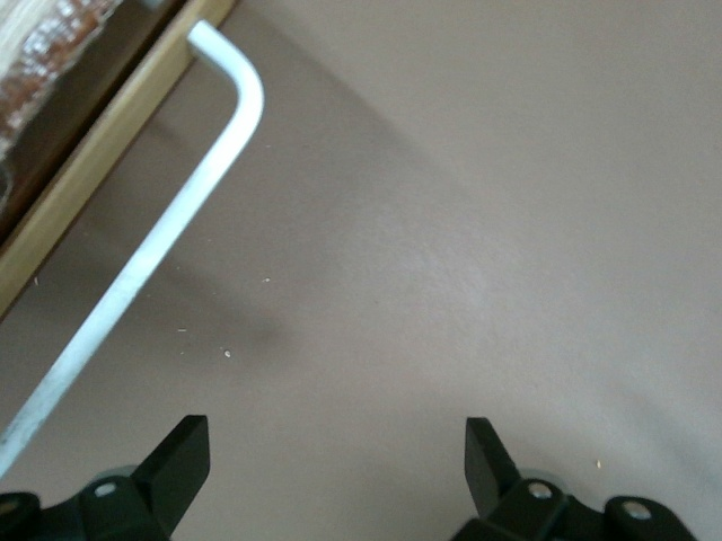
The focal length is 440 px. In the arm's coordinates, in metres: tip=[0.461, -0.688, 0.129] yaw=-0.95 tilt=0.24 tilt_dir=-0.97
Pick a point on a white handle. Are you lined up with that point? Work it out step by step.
White handle: pixel (214, 50)
Where the gripper would land: (301, 349)
Offset right in the picture: about -0.041 m
Offset up in the picture: about 0.159 m
Picture right, in the arm's axes = (cos(yaw), sin(yaw)) = (cos(-0.95), sin(-0.95)) = (0.582, -0.813)
Picture up, in the arm's axes = (-sin(yaw), cos(yaw)) = (0.813, 0.582)
Move = offset right * picture right + offset up * picture up = -0.041 * (0.582, -0.813) + 0.159 * (0.813, 0.582) = (0.105, 0.126) m
New position = tip + move = (0.461, -0.688) + (0.105, 0.126) = (0.566, -0.562) m
Distance to move = sqrt(0.105^2 + 0.126^2) = 0.164 m
Lined up (within 0.02 m)? 0.164 >= 0.02, so no
